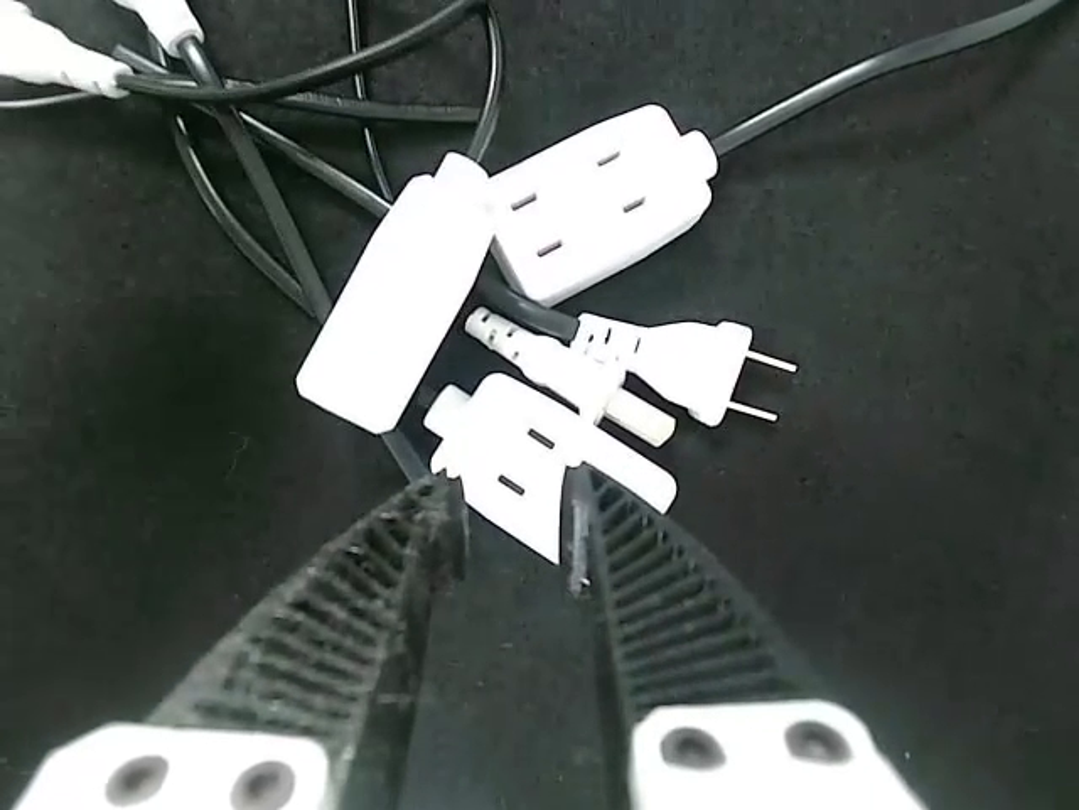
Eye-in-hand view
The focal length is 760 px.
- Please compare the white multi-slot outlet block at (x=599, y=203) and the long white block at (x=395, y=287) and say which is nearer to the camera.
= long white block
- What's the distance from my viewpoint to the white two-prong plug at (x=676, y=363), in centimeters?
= 17.1
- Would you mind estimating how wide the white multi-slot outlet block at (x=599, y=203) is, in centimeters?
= 3.1
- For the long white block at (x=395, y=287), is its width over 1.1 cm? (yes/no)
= yes
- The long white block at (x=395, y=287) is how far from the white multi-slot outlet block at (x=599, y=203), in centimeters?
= 5.2
